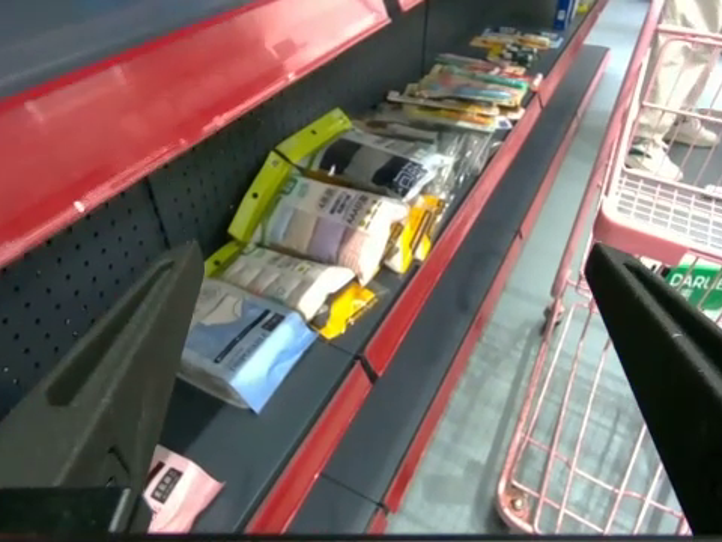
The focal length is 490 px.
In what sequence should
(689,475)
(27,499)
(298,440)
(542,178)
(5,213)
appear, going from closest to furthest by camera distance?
1. (27,499)
2. (689,475)
3. (5,213)
4. (298,440)
5. (542,178)

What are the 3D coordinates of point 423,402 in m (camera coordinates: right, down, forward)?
(0.127, 0.268, 1.001)

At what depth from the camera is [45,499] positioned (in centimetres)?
6.5

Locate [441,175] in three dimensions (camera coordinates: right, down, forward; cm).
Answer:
(12.5, -14.6, 76.7)

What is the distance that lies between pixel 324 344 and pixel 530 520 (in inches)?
22.27

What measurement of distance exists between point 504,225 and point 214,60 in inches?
50.27

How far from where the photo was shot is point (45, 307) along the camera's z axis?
56.3cm

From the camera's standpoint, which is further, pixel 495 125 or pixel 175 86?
pixel 495 125

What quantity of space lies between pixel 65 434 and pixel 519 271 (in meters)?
1.440

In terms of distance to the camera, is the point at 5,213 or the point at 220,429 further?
the point at 220,429

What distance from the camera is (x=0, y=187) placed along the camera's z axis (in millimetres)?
158

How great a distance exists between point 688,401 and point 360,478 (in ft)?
2.864

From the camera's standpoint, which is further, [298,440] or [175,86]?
[298,440]

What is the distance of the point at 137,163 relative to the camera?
0.632 ft

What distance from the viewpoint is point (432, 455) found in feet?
3.435

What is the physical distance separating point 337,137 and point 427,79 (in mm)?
459

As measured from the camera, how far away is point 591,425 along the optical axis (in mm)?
1106

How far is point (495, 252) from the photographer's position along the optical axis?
1.325m

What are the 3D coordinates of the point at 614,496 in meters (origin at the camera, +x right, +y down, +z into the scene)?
(0.509, 0.451, 0.982)

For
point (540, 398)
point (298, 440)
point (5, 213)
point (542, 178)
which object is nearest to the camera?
point (5, 213)

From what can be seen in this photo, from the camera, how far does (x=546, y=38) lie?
1400 millimetres

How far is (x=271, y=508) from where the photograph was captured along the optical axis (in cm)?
48.5

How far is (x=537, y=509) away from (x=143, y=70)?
3.132 ft
